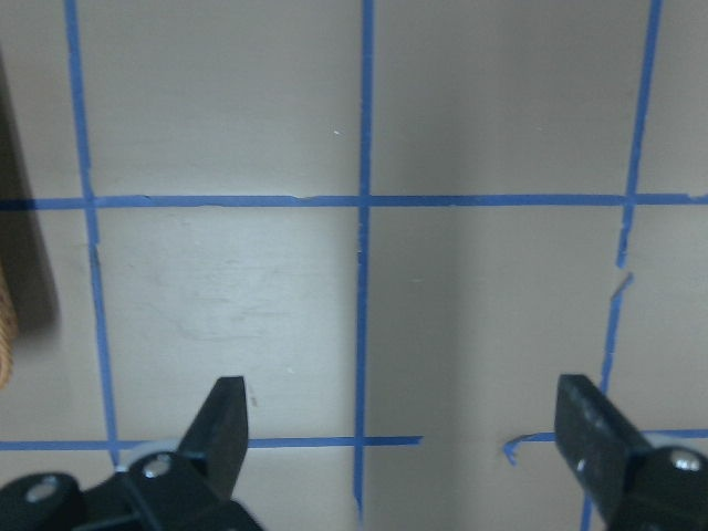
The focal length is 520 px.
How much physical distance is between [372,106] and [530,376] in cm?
29.2

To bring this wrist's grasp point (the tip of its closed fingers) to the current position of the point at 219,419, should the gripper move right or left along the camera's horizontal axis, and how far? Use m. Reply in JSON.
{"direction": "left", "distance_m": 0.045}

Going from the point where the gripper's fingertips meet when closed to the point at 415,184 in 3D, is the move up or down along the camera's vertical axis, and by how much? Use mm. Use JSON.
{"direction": "up", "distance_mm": 108}

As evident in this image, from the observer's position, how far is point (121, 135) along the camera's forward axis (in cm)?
43.1

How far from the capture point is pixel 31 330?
468 millimetres

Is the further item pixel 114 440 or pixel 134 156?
pixel 114 440

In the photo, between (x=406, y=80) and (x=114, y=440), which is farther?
(x=114, y=440)

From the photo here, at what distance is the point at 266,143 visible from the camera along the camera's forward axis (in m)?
0.44

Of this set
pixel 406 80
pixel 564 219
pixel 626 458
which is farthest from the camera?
pixel 564 219

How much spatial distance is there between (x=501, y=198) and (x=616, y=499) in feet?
1.22

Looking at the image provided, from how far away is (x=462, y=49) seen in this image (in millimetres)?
424

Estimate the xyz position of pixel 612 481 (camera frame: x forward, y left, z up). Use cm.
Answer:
(11.1, -5.4, -4.7)

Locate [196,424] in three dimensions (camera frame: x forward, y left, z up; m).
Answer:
(0.117, 0.038, -0.036)

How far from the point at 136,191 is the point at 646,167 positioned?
44.3 centimetres

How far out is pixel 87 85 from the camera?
42.0 cm

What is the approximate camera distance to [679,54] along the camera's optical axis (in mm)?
431

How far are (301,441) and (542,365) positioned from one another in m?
0.24

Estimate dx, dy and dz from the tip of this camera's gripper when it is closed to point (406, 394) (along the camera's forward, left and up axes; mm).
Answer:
(338, -30, -87)

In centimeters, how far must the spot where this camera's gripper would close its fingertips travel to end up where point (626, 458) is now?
6.8

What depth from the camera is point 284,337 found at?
0.48 m

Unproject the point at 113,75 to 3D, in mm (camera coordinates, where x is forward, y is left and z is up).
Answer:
(419, 203, 152)

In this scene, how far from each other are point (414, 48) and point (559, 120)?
0.451 feet

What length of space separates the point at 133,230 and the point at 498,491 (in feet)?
1.42

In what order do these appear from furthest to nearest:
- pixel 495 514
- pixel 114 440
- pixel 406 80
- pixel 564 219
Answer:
pixel 495 514 → pixel 114 440 → pixel 564 219 → pixel 406 80

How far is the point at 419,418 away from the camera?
50.4 centimetres

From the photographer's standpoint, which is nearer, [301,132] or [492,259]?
[301,132]

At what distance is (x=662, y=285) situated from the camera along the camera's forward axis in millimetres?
480
